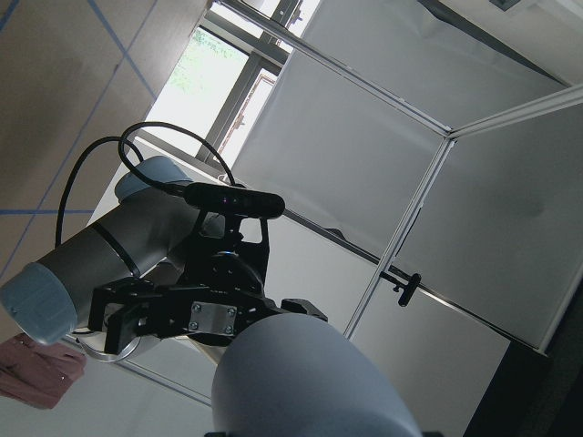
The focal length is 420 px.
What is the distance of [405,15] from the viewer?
2.96 m

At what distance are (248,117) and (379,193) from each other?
41.53 inches

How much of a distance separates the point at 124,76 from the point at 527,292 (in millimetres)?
2989

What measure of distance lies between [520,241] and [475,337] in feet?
2.48

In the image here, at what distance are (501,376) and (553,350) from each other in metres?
0.40

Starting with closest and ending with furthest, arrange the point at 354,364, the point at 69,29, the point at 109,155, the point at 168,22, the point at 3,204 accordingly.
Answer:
the point at 354,364, the point at 69,29, the point at 3,204, the point at 168,22, the point at 109,155

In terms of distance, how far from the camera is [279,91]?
9.186 ft

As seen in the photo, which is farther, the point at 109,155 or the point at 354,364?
the point at 109,155

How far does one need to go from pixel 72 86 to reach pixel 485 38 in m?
3.08

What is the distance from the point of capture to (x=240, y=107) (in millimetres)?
2942

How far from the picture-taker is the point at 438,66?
3.00 meters

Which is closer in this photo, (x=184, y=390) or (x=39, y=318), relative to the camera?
(x=39, y=318)

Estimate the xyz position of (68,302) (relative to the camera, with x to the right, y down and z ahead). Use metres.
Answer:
(-0.230, 0.085, 0.437)

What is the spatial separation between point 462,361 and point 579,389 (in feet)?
2.15

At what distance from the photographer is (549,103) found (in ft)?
3.23

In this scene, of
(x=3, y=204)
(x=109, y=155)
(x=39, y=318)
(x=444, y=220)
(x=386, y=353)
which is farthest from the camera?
(x=444, y=220)

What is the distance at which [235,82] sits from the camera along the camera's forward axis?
9.640 feet

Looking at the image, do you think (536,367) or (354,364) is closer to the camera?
(354,364)

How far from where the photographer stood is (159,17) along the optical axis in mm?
999

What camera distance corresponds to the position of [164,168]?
527mm

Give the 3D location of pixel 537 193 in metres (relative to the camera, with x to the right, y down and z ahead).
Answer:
(1.747, -0.191, 2.994)

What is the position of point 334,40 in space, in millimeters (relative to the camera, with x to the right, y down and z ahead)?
(297, -1238, 2908)

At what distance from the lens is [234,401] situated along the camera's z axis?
152mm
